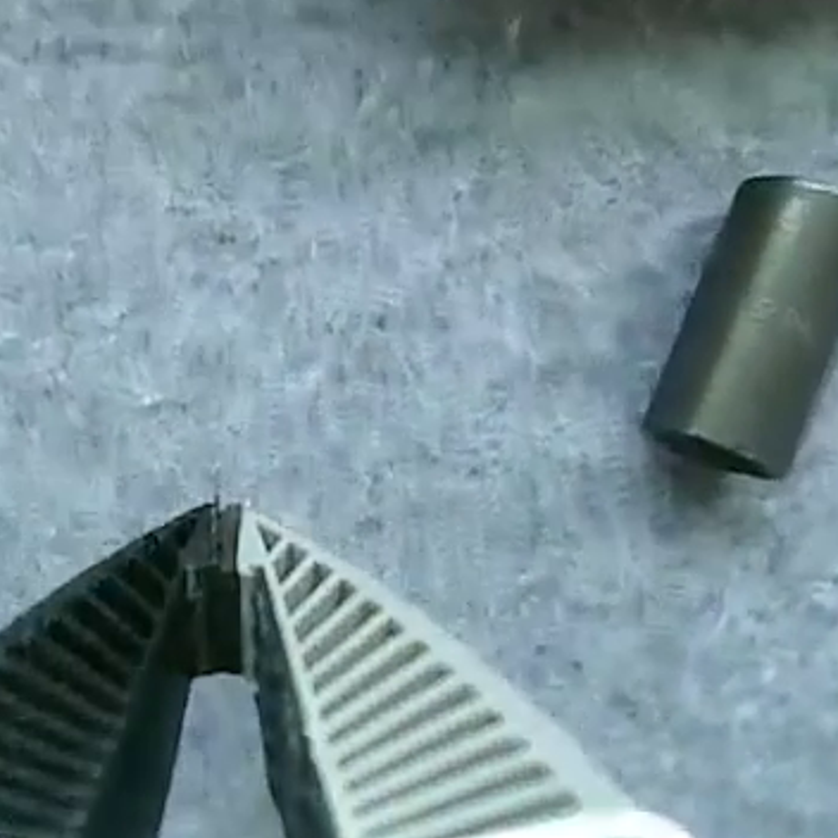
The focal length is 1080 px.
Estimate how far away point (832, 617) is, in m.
0.130
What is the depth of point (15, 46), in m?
0.143
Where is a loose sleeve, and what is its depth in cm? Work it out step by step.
Pixel: (760, 329)
Endpoints: (708, 460), (821, 185)
Size in pixels = √((821 - 708)² + (460 - 185)²) = 297 px
True size ≈ 3.3 cm
Depth = focal length × true size / size in pixels = 1080 × 3.3 / 297 = 12.0 cm
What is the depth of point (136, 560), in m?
0.112
